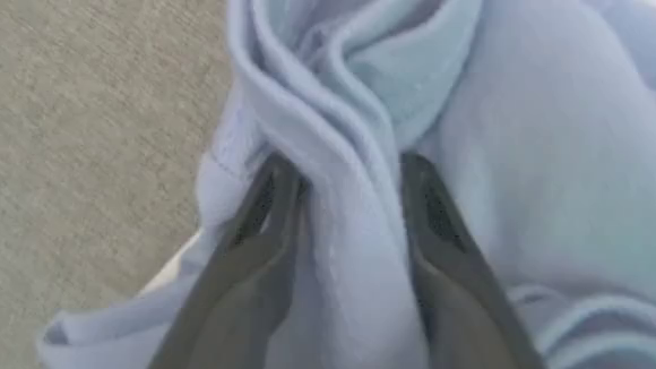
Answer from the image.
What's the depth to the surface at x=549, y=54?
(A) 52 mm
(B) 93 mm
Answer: B
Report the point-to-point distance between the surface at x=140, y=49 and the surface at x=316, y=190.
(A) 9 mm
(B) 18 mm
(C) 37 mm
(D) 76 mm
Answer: D
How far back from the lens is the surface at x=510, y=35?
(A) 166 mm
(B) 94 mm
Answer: B
